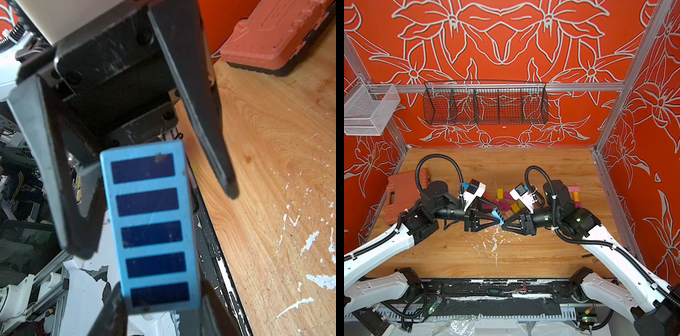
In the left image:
width across the striped blue block at (151, 226) (centimeters):
2.9
object length the striped blue block at (151, 226) (centimeters):
5.8
